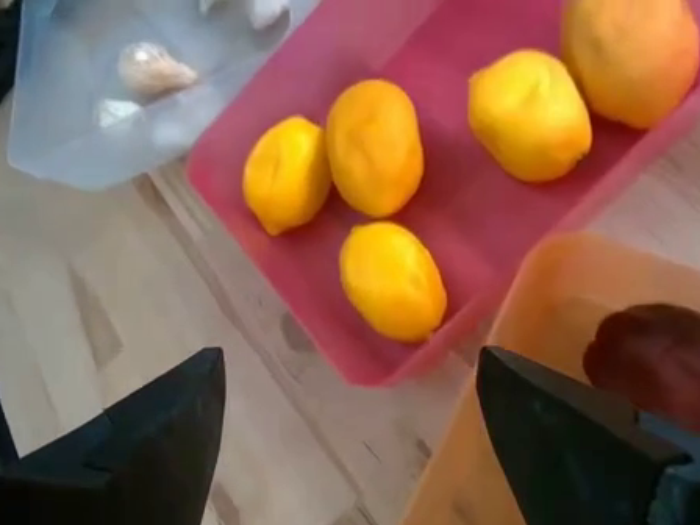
[request] If the end effector wanted to touch the whitish garlic bulb @ <153, 72>, how should it shift along each of its own axes (centimeters)?
[reply] Left 13.9 centimetres; up 7.1 centimetres; forward 33.7 centimetres
